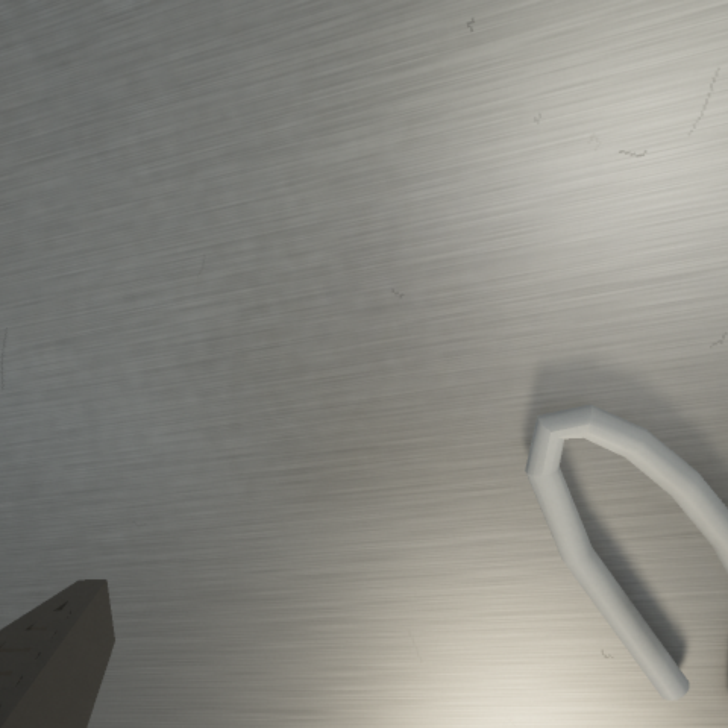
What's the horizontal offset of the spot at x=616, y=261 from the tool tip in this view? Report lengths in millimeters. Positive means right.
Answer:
28
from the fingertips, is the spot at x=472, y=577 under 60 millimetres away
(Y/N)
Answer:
Y.
